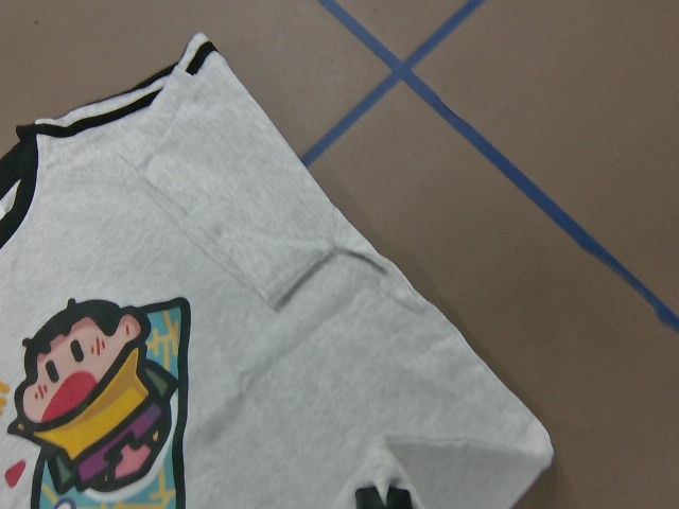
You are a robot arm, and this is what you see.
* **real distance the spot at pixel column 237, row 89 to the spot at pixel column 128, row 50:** 130 millimetres
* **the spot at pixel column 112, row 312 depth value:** 383 millimetres
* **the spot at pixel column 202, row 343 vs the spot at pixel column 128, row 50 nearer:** the spot at pixel column 202, row 343
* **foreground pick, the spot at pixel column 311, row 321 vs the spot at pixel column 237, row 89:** the spot at pixel column 311, row 321
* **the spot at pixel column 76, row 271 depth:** 393 millimetres
